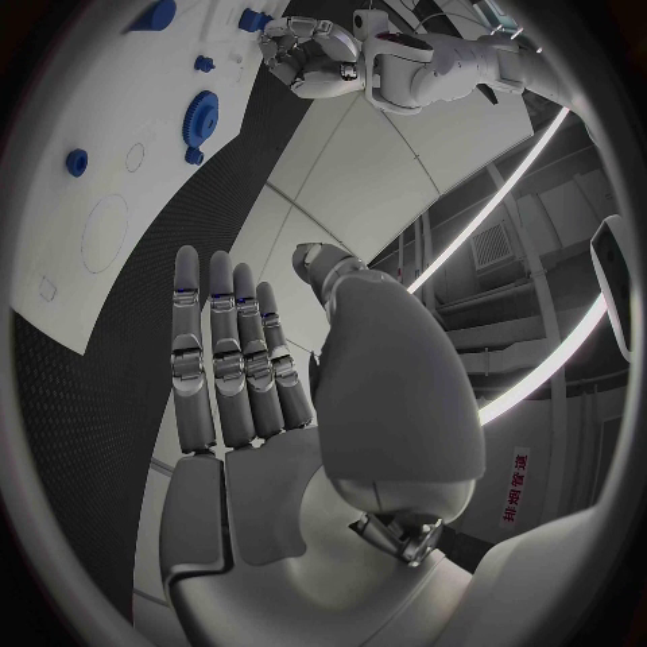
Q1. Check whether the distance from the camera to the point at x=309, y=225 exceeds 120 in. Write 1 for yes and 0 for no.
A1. 0

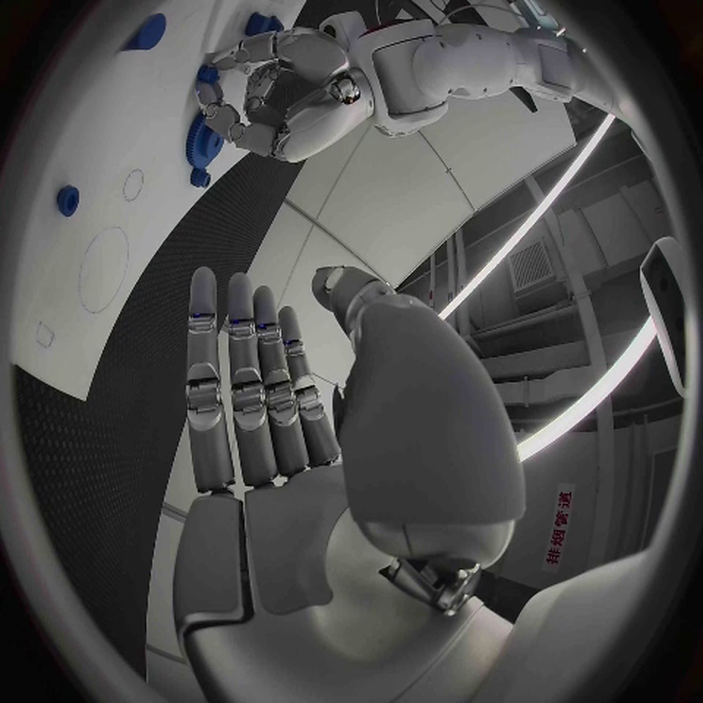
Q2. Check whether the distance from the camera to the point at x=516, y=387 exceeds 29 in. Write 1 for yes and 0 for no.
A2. 1

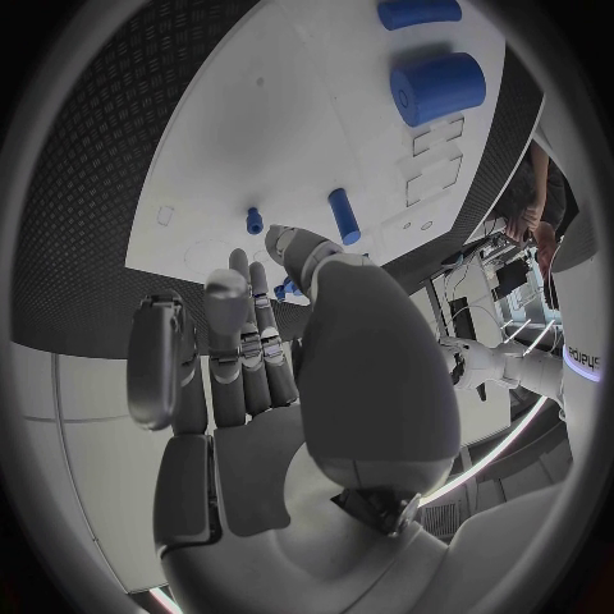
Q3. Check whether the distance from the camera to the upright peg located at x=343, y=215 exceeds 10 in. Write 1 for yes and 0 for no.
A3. 0

